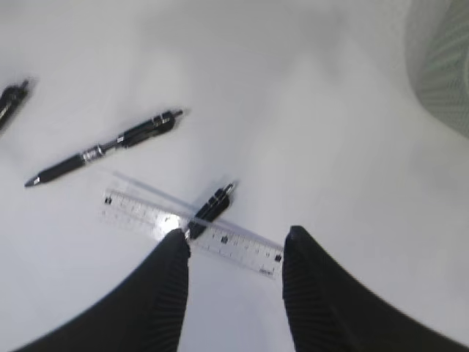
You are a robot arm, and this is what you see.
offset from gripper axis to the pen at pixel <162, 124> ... Left 5.4 cm, down 2.1 cm
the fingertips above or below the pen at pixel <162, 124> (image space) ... Below
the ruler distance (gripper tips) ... 19.3 cm
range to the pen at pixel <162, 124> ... 29.6 cm
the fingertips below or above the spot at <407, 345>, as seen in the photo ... Above
